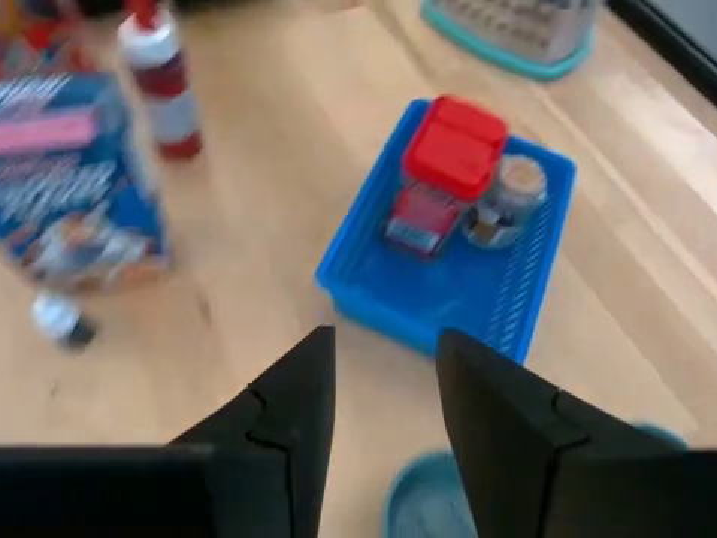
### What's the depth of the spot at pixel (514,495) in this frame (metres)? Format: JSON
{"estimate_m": 0.071}

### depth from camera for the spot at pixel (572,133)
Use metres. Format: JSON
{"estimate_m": 0.405}

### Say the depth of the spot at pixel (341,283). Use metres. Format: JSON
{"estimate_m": 0.270}

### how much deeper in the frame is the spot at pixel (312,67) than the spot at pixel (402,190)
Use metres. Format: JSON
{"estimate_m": 0.128}

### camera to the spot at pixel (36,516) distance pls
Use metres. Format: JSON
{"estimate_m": 0.034}

